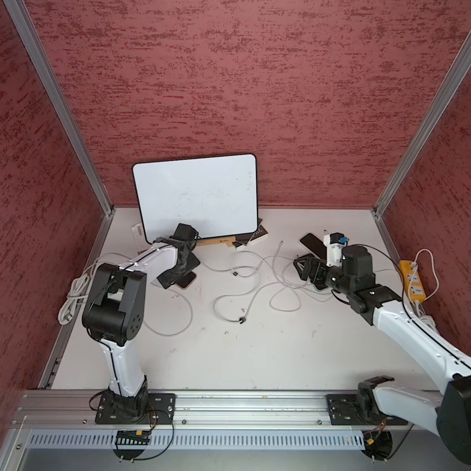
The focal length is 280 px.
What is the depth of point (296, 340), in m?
0.88
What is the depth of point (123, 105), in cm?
92.4
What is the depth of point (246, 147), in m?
1.04
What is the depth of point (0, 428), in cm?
70.4
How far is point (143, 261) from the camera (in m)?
0.59
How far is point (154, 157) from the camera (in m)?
1.07
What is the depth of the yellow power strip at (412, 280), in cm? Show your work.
Edges: (404, 259), (420, 301)
Actual span ~ 15.8 cm
Span in the image = sqrt((420 - 404)**2 + (301 - 259)**2) = 45 px
Depth = focal length * actual span / span in the image = 280 * 15.8 / 45 = 98.3 cm
